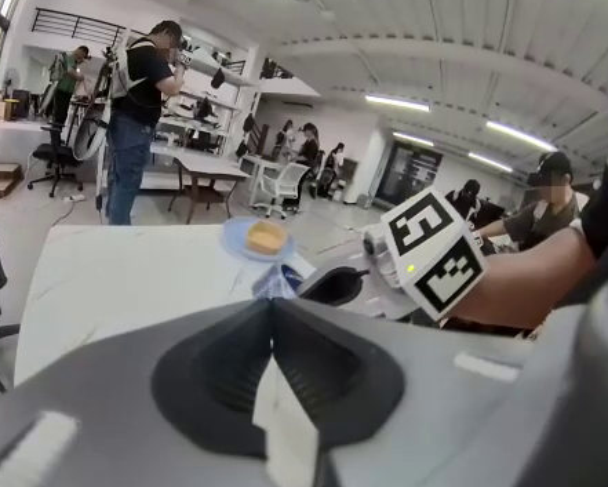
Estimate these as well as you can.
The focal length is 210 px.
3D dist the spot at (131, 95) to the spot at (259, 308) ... 137.7 centimetres
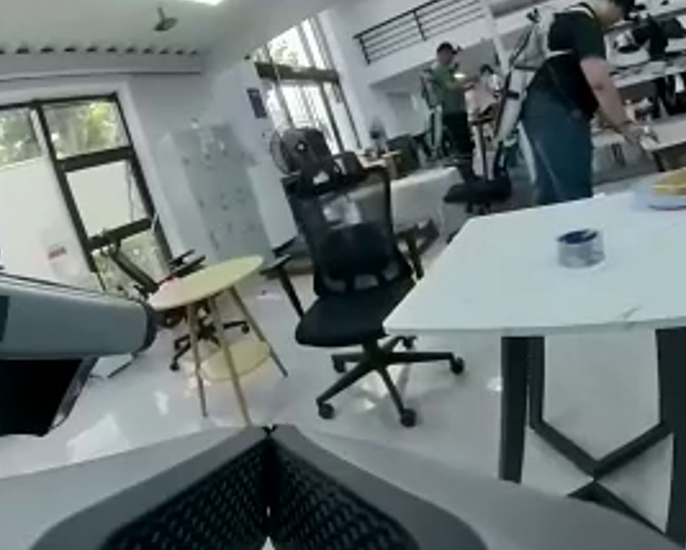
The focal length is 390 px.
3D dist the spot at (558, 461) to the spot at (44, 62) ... 433.4 centimetres
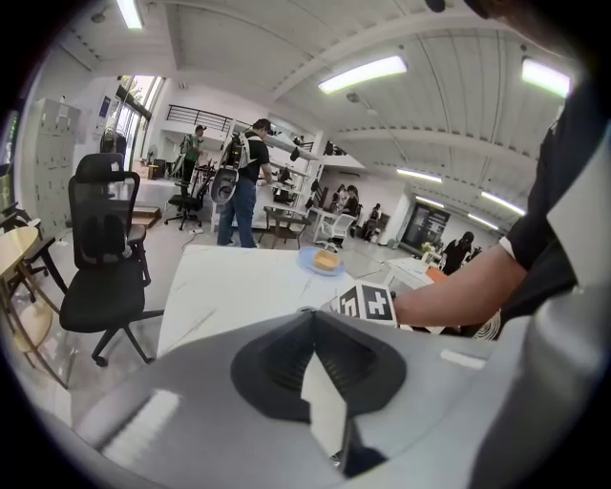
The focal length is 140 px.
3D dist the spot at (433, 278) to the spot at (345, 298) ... 115.4 centimetres
